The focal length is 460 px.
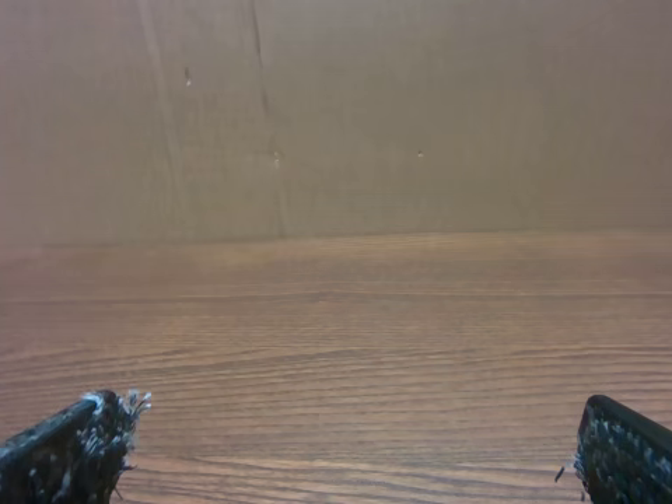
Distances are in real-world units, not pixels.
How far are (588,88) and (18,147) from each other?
76.3 centimetres

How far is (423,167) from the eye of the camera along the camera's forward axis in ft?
1.942

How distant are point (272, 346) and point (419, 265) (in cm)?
21.0

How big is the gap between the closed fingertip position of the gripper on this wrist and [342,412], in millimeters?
266

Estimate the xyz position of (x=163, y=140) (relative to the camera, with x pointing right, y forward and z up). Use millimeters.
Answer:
(-233, 627, 151)

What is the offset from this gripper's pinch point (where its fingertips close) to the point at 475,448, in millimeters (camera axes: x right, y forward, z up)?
(90, 209, -99)

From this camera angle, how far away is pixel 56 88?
0.618m

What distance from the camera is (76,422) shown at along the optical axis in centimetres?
7.9

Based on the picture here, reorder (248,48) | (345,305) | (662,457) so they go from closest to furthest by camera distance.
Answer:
(662,457) → (345,305) → (248,48)

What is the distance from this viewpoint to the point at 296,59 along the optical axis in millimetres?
558

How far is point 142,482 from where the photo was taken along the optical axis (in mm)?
310

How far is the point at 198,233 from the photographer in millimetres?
679

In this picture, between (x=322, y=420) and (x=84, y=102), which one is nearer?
(x=322, y=420)

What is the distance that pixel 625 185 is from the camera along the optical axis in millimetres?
564

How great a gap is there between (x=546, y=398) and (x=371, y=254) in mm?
296

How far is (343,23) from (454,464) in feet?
1.571

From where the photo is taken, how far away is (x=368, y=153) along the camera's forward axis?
0.594 meters

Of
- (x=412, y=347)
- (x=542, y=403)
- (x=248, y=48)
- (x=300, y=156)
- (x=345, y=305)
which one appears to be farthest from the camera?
(x=300, y=156)

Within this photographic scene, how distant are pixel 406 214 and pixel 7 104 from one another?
0.564 m

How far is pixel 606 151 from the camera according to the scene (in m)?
0.550

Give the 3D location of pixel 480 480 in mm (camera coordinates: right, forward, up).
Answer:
(91, 281, -144)

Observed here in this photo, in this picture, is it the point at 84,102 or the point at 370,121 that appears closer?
the point at 370,121

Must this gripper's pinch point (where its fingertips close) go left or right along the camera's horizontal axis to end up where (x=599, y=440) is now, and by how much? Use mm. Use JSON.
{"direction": "right", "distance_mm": 46}

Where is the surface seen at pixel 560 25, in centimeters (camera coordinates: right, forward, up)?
(25.6, 50.0, 25.8)

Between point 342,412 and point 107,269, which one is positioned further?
point 107,269

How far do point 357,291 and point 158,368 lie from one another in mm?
213

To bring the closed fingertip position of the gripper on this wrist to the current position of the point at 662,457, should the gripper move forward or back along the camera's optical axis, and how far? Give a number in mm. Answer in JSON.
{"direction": "back", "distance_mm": 28}
